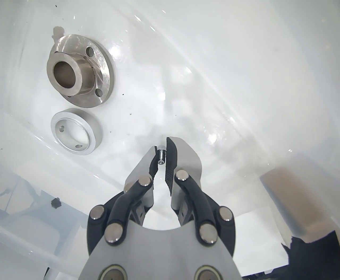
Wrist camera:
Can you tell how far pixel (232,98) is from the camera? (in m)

Maybe 0.116 m.

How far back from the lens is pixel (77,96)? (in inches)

Estimated at 4.8 in.

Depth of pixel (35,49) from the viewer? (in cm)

Maybe 11.4 cm.

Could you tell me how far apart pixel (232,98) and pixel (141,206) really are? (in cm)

That's roughly 11.8 cm.

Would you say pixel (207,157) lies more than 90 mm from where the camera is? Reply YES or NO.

YES

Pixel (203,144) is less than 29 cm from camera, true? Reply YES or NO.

YES

